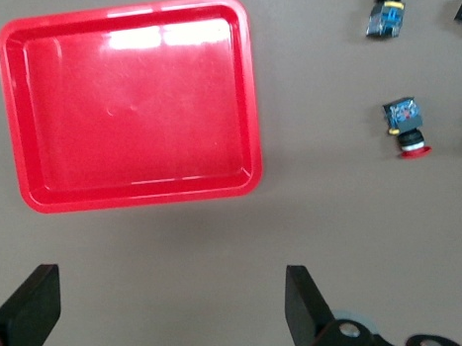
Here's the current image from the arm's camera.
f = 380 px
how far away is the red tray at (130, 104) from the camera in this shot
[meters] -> 0.534 meters
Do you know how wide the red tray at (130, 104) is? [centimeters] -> 33.5 centimeters
